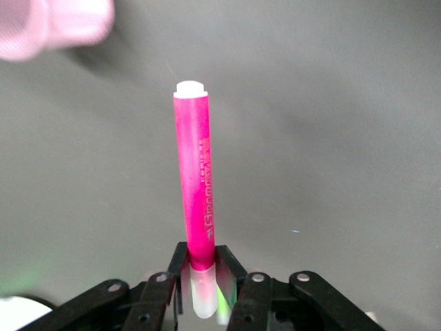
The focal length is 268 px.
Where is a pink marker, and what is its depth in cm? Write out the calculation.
Pixel: (194, 187)
Endpoints: (182, 200), (213, 198)
Size in the image = sqrt((213 - 182)^2 + (200 - 198)^2) = 31 px
Real size: about 1.5 cm
Depth = focal length * real size / size in the image = 268 * 1.5 / 31 = 13.0 cm
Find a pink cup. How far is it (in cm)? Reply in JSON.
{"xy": [49, 28], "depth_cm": 24.5}
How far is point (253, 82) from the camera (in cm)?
27.5
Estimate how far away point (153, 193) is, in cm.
37.1
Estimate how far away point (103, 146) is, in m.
0.347
